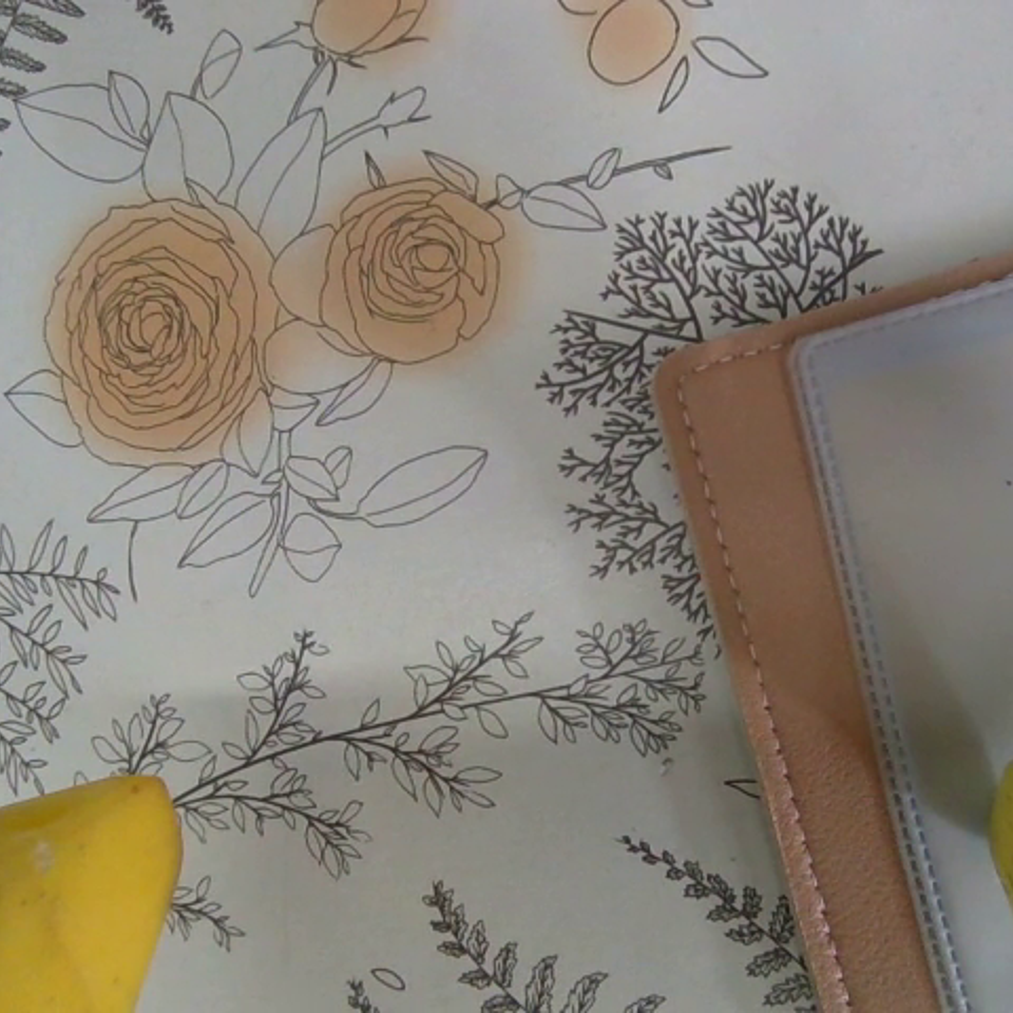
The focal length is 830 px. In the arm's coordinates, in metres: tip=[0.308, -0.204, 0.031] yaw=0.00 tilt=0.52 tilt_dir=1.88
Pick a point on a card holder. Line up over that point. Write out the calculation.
Card holder: at (957, 484)
Going straight down, the gripper lands at: (605, 768)
Offset right in the image ≈ 0.045 m
Offset up in the image ≈ 0.037 m
Image right, in the arm's axes = (cos(yaw), sin(yaw)) = (cos(0.00), sin(0.00)) = (1.000, 0.000)
Image up, in the arm's axes = (-sin(yaw), cos(yaw)) = (0.000, 1.000)
Move = offset right × image right + offset up × image up = 0.045 × (1.000, 0.000) + 0.037 × (0.000, 1.000) = (0.045, 0.037) m
Target = tip + move = (0.308, -0.204) + (0.045, 0.037) = (0.353, -0.167) m
Length of the move = √(0.045² + 0.037²) = 0.058 m
Lined up to begin with (within 0.02 m)? 0.058 ≥ 0.02, so no
